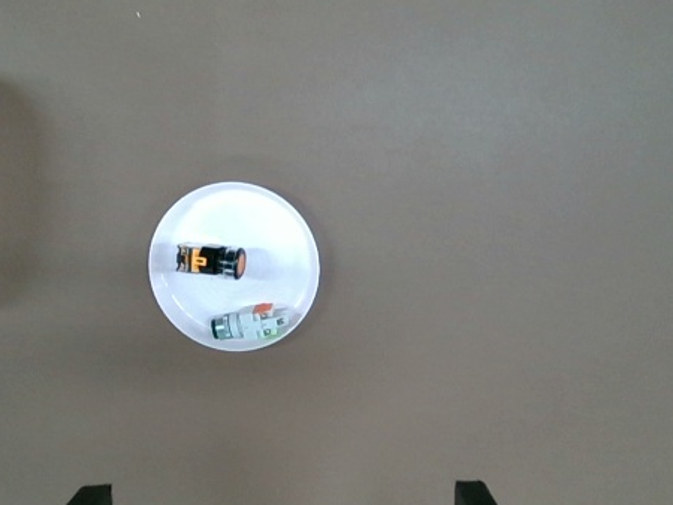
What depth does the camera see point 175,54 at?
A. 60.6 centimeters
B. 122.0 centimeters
A. 60.6 centimeters
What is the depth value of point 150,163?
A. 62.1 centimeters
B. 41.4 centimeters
A. 62.1 centimeters
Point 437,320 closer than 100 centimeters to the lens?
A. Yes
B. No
A. Yes
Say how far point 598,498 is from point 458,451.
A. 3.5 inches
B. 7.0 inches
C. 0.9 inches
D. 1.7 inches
B. 7.0 inches
